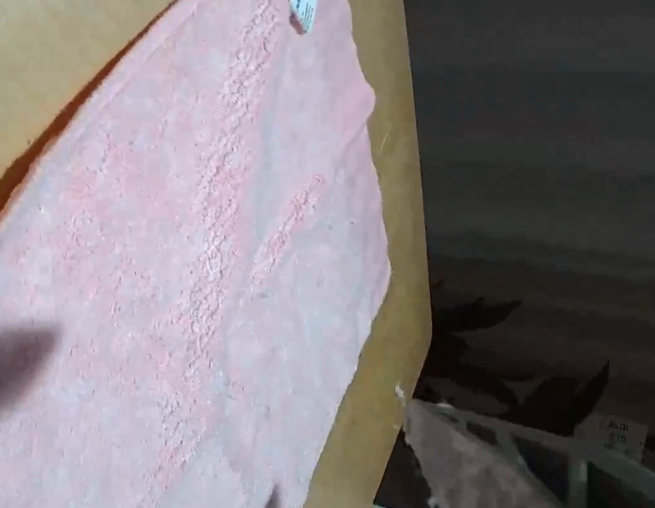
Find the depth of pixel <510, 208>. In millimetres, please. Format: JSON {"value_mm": 1238}
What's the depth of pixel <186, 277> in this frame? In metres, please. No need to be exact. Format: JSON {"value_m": 0.25}
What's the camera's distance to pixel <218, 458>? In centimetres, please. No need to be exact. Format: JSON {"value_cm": 30}
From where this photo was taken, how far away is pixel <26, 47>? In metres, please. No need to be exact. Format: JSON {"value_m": 0.17}
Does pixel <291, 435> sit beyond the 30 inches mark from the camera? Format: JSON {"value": false}
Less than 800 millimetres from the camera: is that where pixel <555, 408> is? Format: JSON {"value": false}
